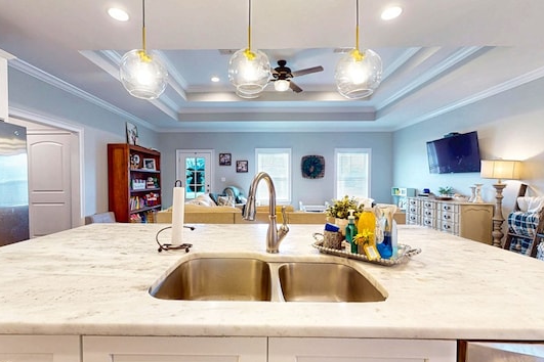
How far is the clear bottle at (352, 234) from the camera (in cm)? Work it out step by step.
Edge pixels: (351, 209), (352, 253)
Actual size ≈ 19.0 cm
Apparent size = sqrt((352 - 351)^2 + (253 - 209)^2) = 44 px
Focal length ≈ 280 px
Depth = focal length * actual size / apparent size = 280 * 19.0 / 44 = 120.9 cm
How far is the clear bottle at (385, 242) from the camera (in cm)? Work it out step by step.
Edge pixels: (384, 229), (387, 259)
Actual size ≈ 11.8 cm
Apparent size = sqrt((387 - 384)^2 + (259 - 229)^2) = 30 px
Depth = focal length * actual size / apparent size = 280 * 11.8 / 30 = 110.1 cm
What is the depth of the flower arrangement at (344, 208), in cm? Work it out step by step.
Edge pixels: (326, 213), (359, 202)
Actual size ≈ 17.1 cm
Apparent size = sqrt((359 - 326)^2 + (213 - 202)^2) = 35 px
Depth = focal length * actual size / apparent size = 280 * 17.1 / 35 = 136.8 cm
